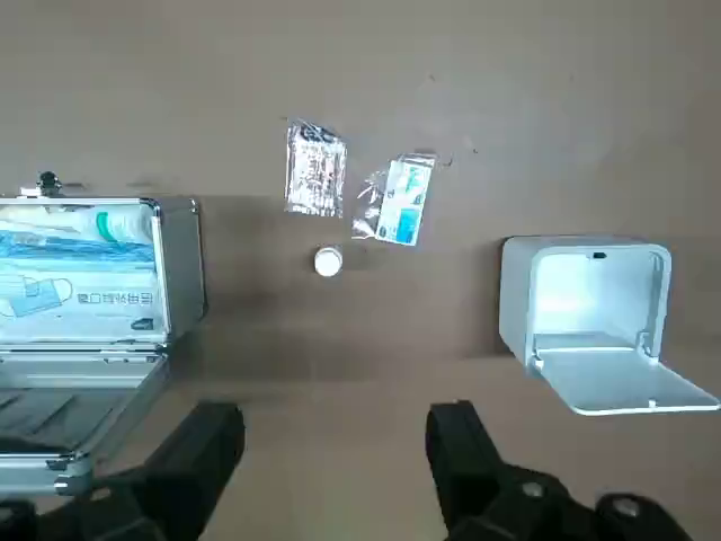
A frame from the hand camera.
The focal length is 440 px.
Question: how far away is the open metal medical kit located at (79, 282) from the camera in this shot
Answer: Around 456 millimeters

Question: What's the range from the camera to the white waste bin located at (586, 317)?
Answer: Around 571 millimeters

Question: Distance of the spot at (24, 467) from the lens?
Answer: Around 322 millimeters

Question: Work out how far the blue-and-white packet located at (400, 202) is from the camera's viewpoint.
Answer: Around 551 millimeters

